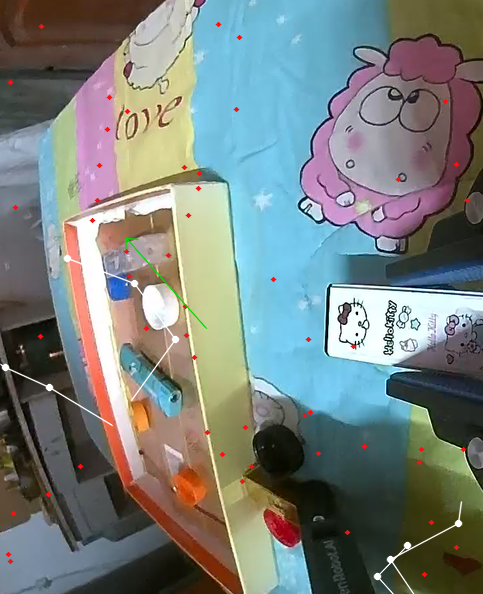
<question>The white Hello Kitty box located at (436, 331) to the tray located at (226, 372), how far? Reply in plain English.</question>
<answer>The distance from the white Hello Kitty box located at (436, 331) to the tray located at (226, 372) is 5.2 inches.</answer>
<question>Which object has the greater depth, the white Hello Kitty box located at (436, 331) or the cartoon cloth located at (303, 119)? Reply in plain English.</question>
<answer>Of the white Hello Kitty box located at (436, 331) and the cartoon cloth located at (303, 119), the more distant from the viewpoint is the cartoon cloth.</answer>
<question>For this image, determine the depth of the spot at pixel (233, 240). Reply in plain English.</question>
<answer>The camera depth at the spot at pixel (233, 240) is 8.4 inches.</answer>
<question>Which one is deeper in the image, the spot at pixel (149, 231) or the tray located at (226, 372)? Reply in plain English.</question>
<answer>Between the tray located at (226, 372) and the spot at pixel (149, 231), the greater distance from the camera belongs to the spot at pixel (149, 231).</answer>
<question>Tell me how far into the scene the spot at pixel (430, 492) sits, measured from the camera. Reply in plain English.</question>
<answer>The spot at pixel (430, 492) sits 5.6 inches from the camera.</answer>
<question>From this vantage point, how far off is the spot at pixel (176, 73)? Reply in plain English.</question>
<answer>The camera is separated from the spot at pixel (176, 73) by 9.0 inches.</answer>
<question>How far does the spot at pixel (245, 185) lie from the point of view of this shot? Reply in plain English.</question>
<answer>Looking through the camera, the spot at pixel (245, 185) is about 7.7 inches away.</answer>
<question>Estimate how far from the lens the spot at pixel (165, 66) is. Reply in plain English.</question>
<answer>The range from the camera to the spot at pixel (165, 66) is 9.4 inches.</answer>
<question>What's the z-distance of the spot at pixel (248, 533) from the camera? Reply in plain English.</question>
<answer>Measured from the camera, the spot at pixel (248, 533) is 9.4 inches away.</answer>
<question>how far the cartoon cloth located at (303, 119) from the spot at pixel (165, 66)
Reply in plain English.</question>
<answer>The 3D distance between the cartoon cloth located at (303, 119) and the spot at pixel (165, 66) comes to 5.3 inches.</answer>
